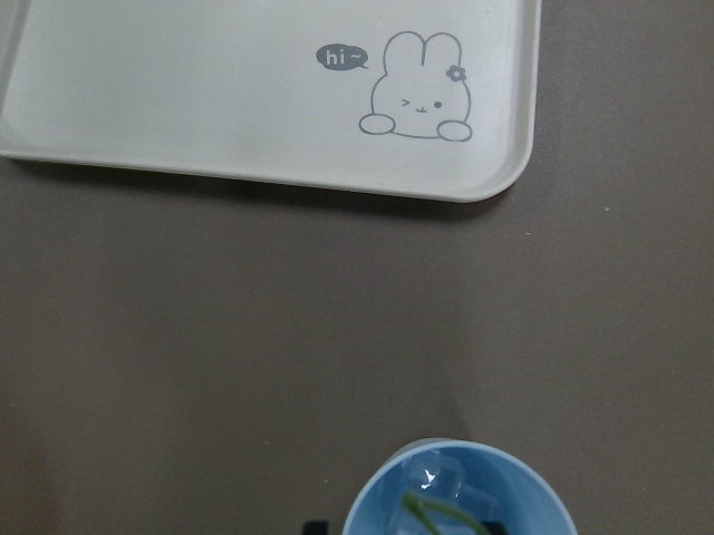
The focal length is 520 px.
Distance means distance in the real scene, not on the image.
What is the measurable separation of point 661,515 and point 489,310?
0.394ft

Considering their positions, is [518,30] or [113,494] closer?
[113,494]

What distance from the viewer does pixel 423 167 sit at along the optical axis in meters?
0.269

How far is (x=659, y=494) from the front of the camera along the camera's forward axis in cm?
23.7

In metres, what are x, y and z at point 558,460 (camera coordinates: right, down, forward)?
(0.094, 0.092, 0.242)

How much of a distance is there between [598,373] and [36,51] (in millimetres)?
350

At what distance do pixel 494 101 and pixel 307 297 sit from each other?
0.469 feet

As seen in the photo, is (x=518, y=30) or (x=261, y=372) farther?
(x=518, y=30)

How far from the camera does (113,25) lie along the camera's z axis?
29.5 centimetres

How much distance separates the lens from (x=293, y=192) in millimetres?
272

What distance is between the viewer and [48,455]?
0.254m

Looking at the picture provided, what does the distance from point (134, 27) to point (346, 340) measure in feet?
0.706

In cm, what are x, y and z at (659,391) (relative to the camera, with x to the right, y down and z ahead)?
(14.3, 6.0, 24.5)

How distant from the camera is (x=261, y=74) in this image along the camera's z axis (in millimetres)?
284

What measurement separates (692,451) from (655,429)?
1.9cm

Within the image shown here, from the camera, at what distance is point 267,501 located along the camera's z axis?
0.245 metres

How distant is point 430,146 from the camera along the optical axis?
0.891ft

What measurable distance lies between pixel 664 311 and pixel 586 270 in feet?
0.136

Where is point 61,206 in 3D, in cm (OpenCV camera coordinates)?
(-15.9, -3.2, 27.7)

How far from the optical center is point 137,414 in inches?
10.05
